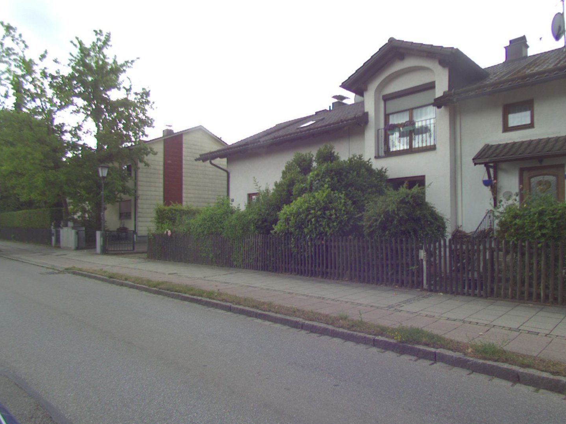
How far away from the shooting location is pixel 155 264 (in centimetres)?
1452

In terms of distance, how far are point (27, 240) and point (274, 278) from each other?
26897mm

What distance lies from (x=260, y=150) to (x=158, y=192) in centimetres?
1297

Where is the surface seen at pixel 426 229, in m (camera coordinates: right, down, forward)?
(3.05, 0.37, 8.18)

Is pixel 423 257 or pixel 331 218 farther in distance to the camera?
pixel 331 218

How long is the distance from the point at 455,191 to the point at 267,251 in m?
5.79

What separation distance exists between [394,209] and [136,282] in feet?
20.5

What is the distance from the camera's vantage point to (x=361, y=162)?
1172 cm

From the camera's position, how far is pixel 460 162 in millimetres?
11387

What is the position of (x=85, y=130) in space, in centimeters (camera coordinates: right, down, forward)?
(-1295, -521, 2697)

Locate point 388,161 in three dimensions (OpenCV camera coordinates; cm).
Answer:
(348, -162, 1279)

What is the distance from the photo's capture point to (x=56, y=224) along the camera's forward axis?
81.8 ft

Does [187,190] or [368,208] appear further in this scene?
[187,190]

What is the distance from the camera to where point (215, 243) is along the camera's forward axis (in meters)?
12.7

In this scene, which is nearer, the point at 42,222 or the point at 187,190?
the point at 42,222

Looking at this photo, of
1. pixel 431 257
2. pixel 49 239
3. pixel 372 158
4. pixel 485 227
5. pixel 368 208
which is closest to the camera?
pixel 431 257

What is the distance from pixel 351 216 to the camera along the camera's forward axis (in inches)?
385

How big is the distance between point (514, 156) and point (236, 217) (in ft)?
25.5

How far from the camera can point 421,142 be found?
41.3 feet

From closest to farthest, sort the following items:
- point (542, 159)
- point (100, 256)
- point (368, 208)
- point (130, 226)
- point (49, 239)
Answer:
1. point (368, 208)
2. point (542, 159)
3. point (100, 256)
4. point (49, 239)
5. point (130, 226)

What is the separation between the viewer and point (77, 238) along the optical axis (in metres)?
22.2

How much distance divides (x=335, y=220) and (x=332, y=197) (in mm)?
695

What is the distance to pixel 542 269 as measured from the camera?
6240 mm
